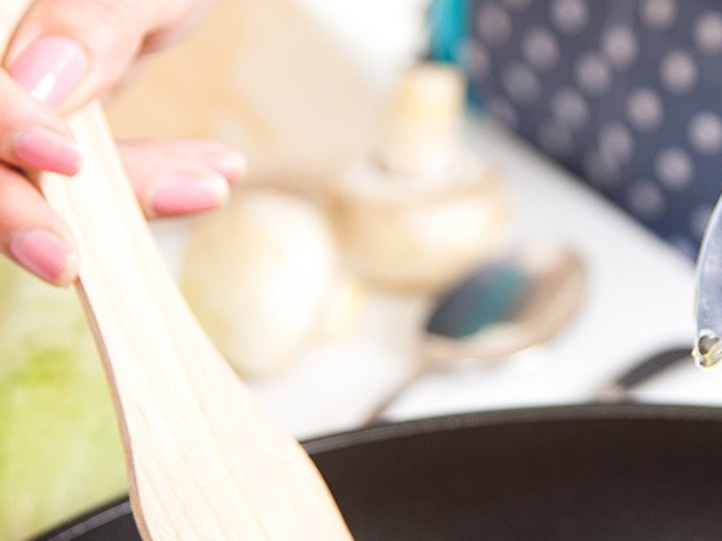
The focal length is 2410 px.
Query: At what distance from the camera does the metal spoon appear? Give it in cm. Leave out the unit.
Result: 80.8
